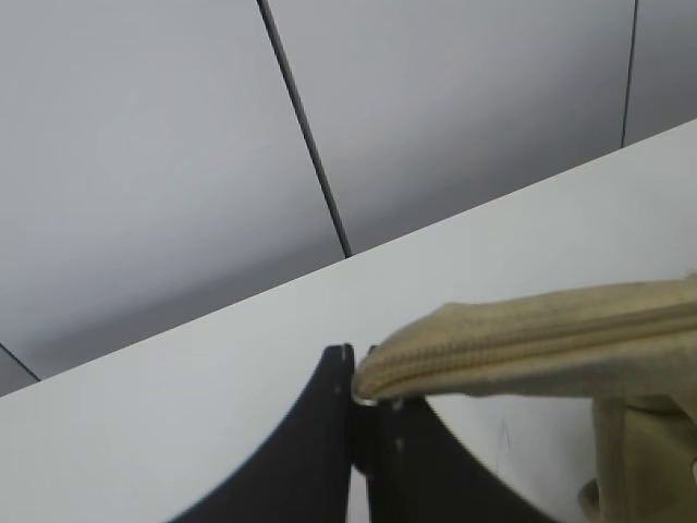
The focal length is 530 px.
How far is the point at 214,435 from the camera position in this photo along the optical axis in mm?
387

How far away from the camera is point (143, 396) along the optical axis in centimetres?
42.4

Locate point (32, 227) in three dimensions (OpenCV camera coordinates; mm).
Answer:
(-252, -13, 430)

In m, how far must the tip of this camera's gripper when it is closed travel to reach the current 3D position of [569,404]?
0.278

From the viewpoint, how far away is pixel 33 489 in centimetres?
38.4

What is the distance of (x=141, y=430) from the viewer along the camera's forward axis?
0.402 metres

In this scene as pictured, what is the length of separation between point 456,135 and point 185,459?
369mm

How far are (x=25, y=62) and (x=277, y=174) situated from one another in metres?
0.201

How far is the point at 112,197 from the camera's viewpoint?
0.438m

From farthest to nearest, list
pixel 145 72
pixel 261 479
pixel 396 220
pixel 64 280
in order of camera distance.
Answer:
pixel 396 220 > pixel 64 280 > pixel 145 72 > pixel 261 479

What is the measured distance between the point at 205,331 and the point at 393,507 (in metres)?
0.419

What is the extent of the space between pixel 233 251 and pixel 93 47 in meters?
0.209

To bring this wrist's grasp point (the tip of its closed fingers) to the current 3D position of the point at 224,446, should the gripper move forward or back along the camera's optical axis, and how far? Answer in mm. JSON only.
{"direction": "forward", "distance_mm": 258}

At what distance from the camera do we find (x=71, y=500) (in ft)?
1.220

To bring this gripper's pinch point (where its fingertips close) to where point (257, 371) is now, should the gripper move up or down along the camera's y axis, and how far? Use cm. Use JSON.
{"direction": "down", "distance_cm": 6.8}

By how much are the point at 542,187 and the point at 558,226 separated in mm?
54

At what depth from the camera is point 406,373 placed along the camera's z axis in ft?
0.286

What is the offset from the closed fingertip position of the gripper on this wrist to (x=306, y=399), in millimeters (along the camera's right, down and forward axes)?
(-10, -5, -28)

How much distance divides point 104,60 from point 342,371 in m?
0.358

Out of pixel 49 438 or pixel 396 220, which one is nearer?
pixel 49 438

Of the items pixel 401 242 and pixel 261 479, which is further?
pixel 401 242

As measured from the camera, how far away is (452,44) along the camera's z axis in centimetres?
46.9

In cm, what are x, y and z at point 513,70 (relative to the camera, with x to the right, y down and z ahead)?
(15.5, -16.2, 50.6)

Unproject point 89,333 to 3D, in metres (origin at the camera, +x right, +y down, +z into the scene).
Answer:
(-0.243, 0.085, 0.507)

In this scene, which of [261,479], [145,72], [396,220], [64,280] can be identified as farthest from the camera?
[396,220]

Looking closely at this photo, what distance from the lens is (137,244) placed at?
47.1cm

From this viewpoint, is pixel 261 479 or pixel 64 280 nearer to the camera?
pixel 261 479
